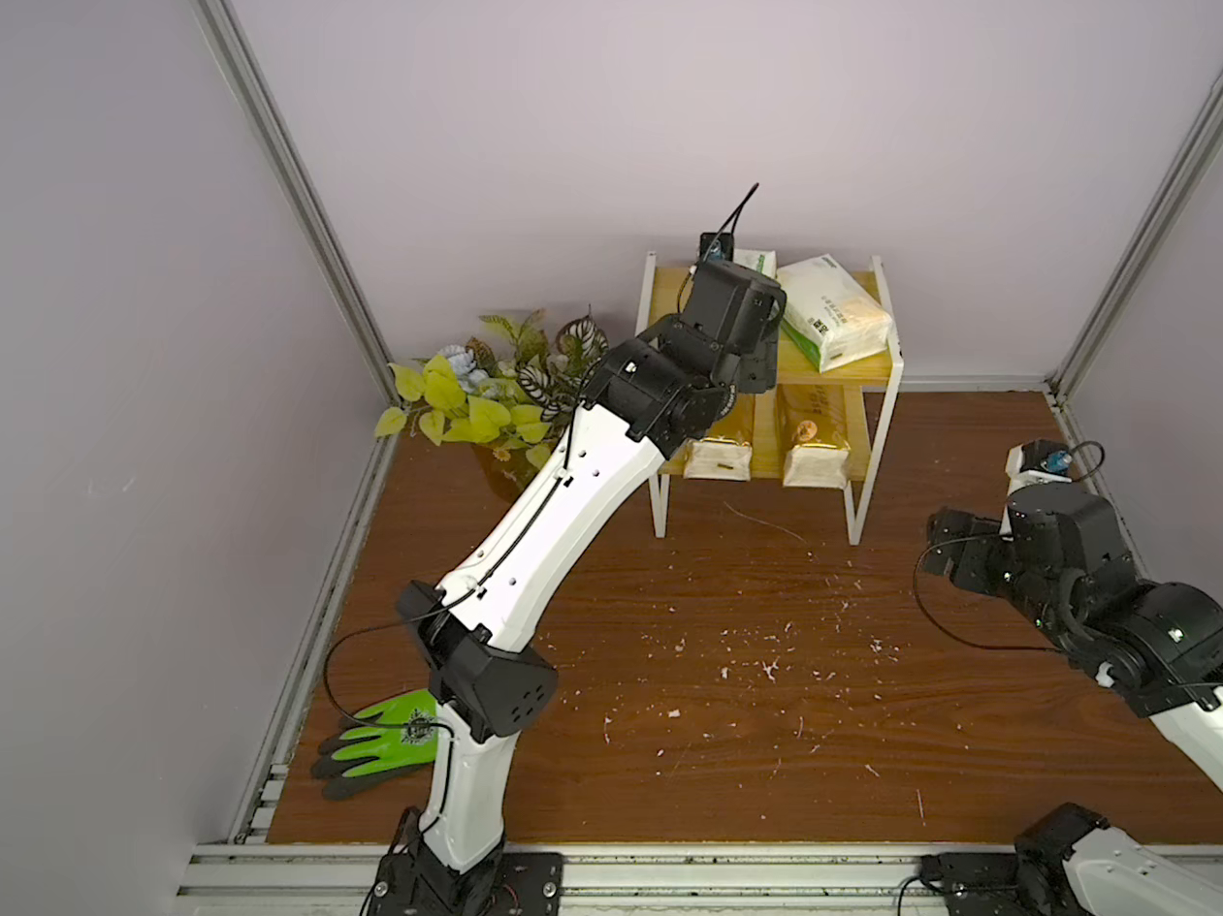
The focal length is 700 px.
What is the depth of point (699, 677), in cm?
90.7
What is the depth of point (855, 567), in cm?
100.9
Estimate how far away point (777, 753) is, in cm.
84.5
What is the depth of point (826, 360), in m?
0.764
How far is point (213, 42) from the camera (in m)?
0.810
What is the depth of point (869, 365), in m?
0.784
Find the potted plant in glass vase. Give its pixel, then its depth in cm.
(496, 389), 93.7 cm
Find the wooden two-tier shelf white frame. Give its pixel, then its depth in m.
(824, 428), 0.846 m
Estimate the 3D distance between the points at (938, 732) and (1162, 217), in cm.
76.8
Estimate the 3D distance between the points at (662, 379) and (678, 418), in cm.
3.0
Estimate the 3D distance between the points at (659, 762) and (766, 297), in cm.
58.2
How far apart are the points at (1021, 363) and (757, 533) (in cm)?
57.0
